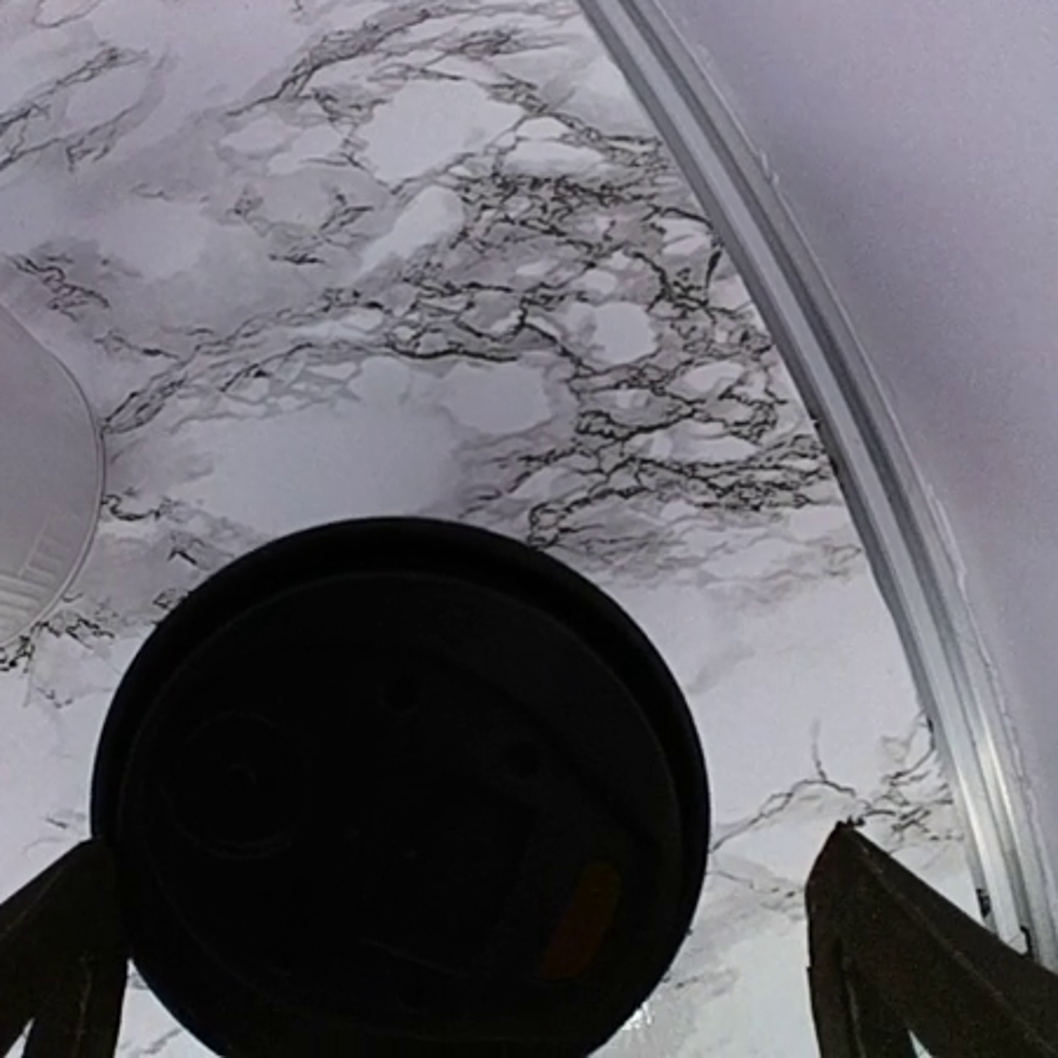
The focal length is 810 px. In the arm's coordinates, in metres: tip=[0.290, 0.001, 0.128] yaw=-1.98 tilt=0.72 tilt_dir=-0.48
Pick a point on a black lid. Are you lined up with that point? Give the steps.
Black lid: pixel (402, 789)
Going straight down, the gripper lands at: (467, 897)
Offset right in the picture: about -0.009 m
Offset up in the picture: about 0.015 m
Picture right, in the arm's axes = (cos(yaw), sin(yaw)) = (cos(-1.98), sin(-1.98)) = (-0.398, -0.917)
Picture up, in the arm's axes = (-sin(yaw), cos(yaw)) = (0.917, -0.398)
Move = offset right * picture right + offset up * picture up = -0.009 * (-0.398, -0.917) + 0.015 * (0.917, -0.398) = (0.017, 0.002) m
Target = tip + move = (0.290, 0.001) + (0.017, 0.002) = (0.307, 0.003) m
Length of the move = sqrt(0.017^2 + 0.002^2) = 0.017 m
Lined up (within 0.02 m)? 0.017 < 0.02, so yes
